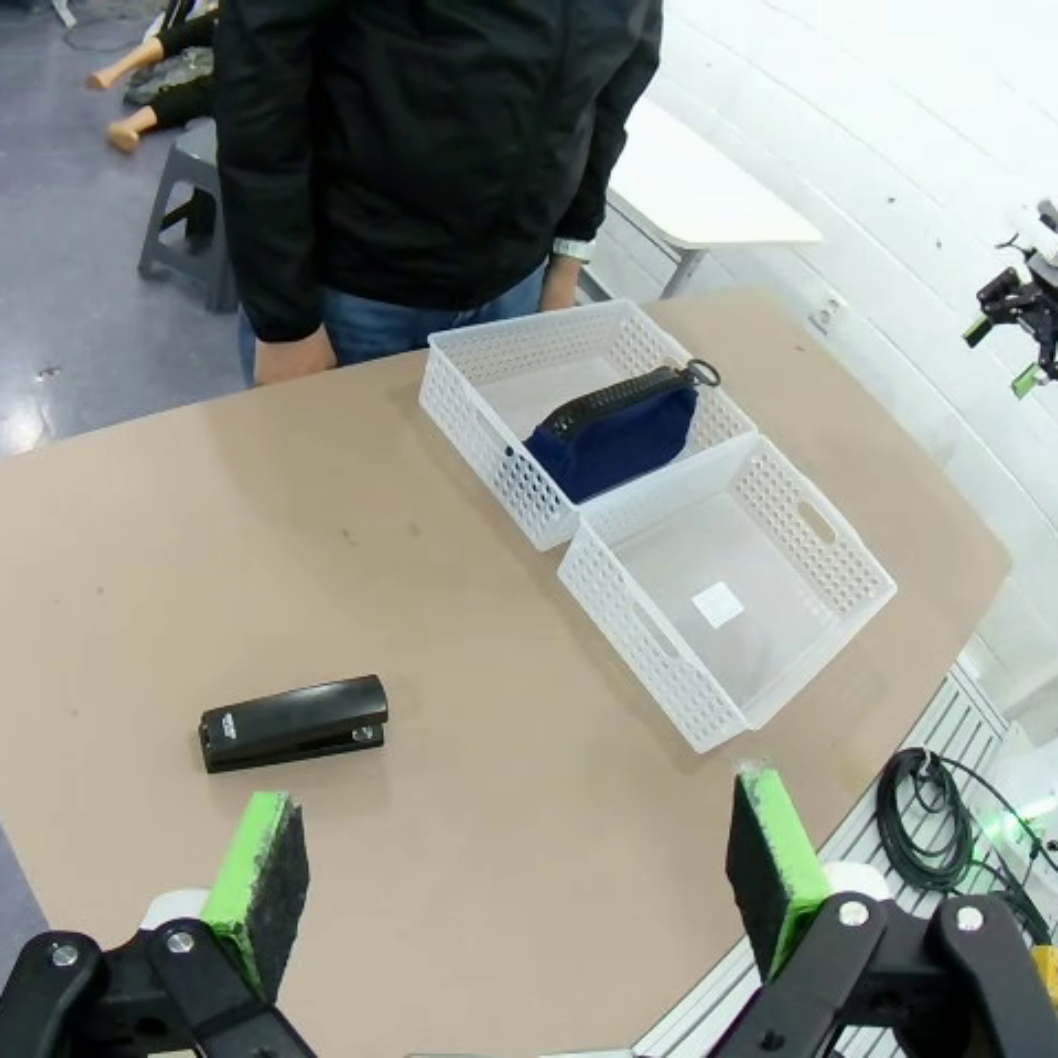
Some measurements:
A hand reaching in from which edge of the photo is more likely to knock the black stapler, right or left?
left

If this photo were mirrored by mistake, on which side of the black stapler would the dark navy pouch appear, right or left?
left

If y increases upward from the bottom of the image, is the y of the dark navy pouch minus the y of the black stapler negative or positive?
positive

If a point cloud filter discards everything nearer than a cutoff distance, which of the black stapler or the dark navy pouch could survive while the other is cut?
the dark navy pouch

